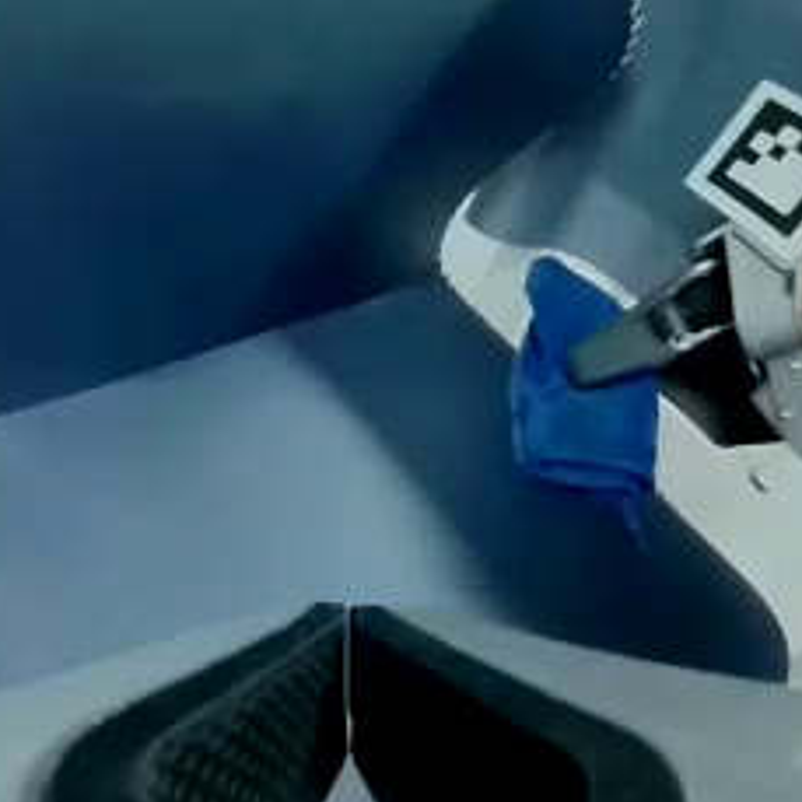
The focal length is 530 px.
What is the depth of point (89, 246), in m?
0.207
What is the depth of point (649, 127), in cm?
30.9
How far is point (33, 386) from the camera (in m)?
0.238
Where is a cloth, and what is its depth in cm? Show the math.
Pixel: (579, 439)
Edges: (513, 395), (656, 395)
Size in the image = 656 - 513 = 143 px
Actual size ~ 8.3 cm
Distance = focal length * actual size / size in the image = 530 * 8.3 / 143 = 30.8 cm
